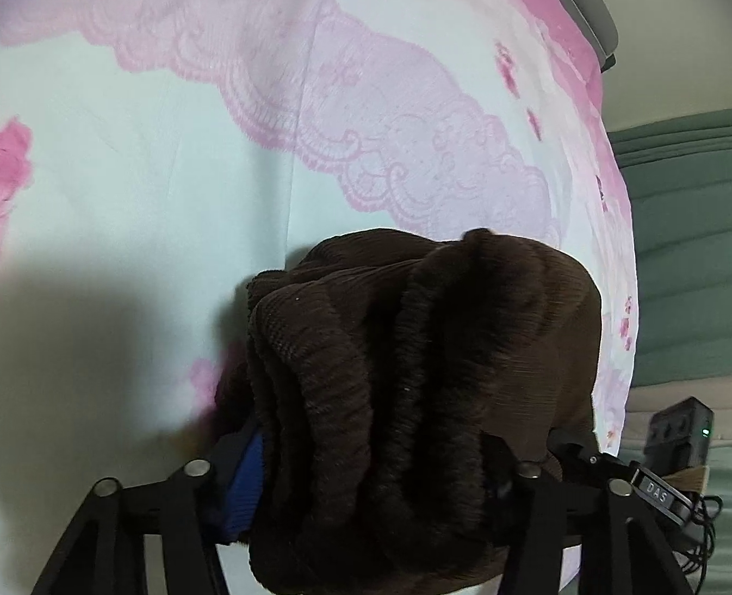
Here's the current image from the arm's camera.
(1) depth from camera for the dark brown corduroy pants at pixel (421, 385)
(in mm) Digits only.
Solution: 85
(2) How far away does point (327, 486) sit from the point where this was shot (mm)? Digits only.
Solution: 76
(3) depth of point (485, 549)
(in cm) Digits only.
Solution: 6.6
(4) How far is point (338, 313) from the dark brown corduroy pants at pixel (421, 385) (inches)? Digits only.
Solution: 1.2
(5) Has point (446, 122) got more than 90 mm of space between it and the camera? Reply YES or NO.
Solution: YES
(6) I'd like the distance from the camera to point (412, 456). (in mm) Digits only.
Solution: 80
